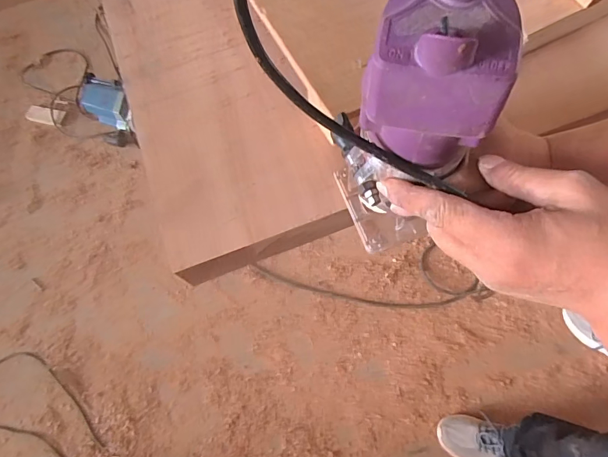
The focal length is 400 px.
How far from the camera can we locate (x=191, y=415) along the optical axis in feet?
3.628

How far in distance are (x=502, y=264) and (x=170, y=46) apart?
1.324 ft

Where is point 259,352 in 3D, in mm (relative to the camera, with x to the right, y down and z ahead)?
(-127, 354, 1152)

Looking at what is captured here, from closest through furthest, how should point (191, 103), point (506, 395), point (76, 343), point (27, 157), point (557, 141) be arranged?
point (557, 141), point (191, 103), point (506, 395), point (76, 343), point (27, 157)

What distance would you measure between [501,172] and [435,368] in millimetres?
974

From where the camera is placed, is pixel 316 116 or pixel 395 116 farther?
pixel 316 116

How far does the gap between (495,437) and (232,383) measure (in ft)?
2.240

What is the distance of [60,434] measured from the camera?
1083 mm

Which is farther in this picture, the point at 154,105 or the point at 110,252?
the point at 110,252

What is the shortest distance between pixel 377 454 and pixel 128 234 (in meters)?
0.964

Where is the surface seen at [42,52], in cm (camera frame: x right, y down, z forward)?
(-98.2, -66.0, 152.1)

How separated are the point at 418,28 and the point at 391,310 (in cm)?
105.8

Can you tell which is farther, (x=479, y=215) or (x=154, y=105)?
(x=154, y=105)

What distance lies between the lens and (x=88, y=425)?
1.092 meters

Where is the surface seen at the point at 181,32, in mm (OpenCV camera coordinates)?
(-137, -218, 451)

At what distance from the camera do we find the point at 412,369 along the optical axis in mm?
1108

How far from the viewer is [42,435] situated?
108.4cm

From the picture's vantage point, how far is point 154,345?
117.5cm

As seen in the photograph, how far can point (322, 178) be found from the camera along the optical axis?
0.380 m

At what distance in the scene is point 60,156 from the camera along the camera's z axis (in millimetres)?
1364

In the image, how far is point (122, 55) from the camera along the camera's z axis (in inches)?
17.52

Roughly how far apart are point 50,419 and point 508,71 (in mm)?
1339

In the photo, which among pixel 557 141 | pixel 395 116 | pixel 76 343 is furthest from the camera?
pixel 76 343
